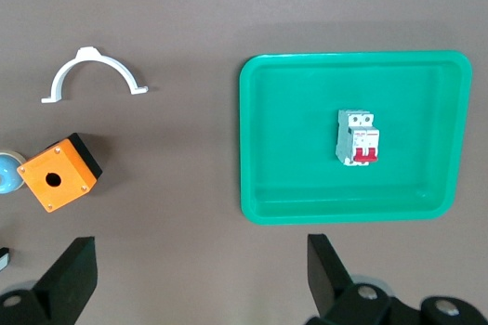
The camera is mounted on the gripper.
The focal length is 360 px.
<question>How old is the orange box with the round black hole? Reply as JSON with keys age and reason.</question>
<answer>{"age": null, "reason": "can't tell age from a photo"}</answer>
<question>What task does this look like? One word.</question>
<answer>Sorting</answer>
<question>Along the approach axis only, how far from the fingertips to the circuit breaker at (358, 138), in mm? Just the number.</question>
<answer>323</answer>
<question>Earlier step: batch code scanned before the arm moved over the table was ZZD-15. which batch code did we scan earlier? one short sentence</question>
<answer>The batch code scanned earlier was ZZD-15.</answer>
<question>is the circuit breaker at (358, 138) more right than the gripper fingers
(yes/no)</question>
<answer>yes</answer>
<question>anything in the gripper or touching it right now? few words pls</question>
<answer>Nothing, jaws are open</answer>
